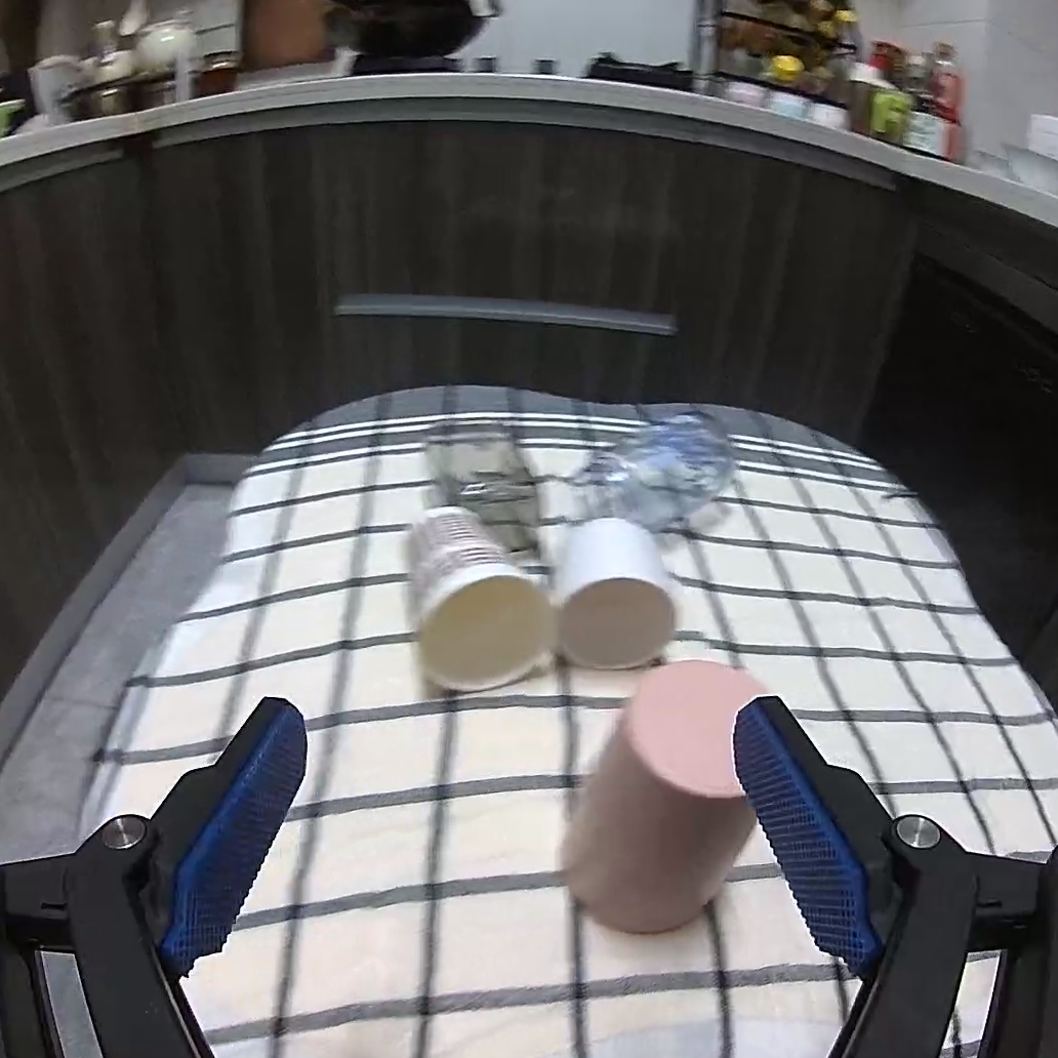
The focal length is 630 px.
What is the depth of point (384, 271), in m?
0.992
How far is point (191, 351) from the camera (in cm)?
108.4
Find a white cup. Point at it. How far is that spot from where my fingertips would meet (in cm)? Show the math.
Where the fingertips would meet: pixel (519, 702), depth: about 13.1 cm
White cup: pixel (614, 596), depth: about 31.7 cm
Forward = object depth - fingertip depth = 31.7 - 13.1 = 18.6 cm
Right of the fingertips: about 4.8 cm
Down from the fingertips: about -0.6 cm
Straight-line distance = sqrt(forward^2 + right^2 + down^2) = sqrt(18.6^2 + 4.8^2 + (-0.6)^2) = 19.2 cm
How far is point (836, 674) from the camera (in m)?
0.348
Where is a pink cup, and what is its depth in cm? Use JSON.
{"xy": [665, 801], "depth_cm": 17.7}
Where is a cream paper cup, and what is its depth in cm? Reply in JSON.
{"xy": [475, 606], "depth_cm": 30.2}
